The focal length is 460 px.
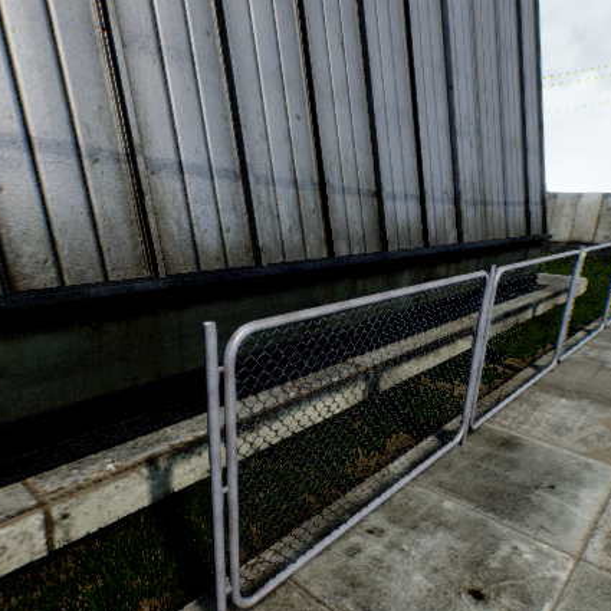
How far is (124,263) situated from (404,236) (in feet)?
17.6

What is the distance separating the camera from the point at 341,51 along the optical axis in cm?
748

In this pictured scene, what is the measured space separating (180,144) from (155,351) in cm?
227

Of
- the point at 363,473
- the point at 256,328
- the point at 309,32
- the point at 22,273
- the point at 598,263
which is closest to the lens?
the point at 256,328

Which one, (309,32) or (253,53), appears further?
(309,32)

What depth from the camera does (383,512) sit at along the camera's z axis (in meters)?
4.24

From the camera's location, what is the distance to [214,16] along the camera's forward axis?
5.75 meters

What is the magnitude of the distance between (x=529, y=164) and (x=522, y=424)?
9.76 meters

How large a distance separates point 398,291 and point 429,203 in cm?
611

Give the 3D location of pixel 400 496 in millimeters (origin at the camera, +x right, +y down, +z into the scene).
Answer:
(969, 1970, 4502)

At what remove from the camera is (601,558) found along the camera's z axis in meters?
3.74

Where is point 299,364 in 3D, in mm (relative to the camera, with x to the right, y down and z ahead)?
(-91, 901, 6721)

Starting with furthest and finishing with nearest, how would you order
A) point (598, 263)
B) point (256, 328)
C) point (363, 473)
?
1. point (598, 263)
2. point (363, 473)
3. point (256, 328)

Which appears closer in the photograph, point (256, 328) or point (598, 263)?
point (256, 328)

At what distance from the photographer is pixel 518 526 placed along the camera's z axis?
4106 millimetres

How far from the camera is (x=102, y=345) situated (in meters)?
4.53

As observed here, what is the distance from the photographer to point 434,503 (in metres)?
4.41

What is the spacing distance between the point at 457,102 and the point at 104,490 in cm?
1000

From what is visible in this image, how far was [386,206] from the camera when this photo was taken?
796 centimetres

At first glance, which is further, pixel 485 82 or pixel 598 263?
pixel 598 263

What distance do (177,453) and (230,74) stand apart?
172 inches

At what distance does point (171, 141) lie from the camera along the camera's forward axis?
204 inches

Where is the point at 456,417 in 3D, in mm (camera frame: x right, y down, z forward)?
(2123, 1608, 6360)
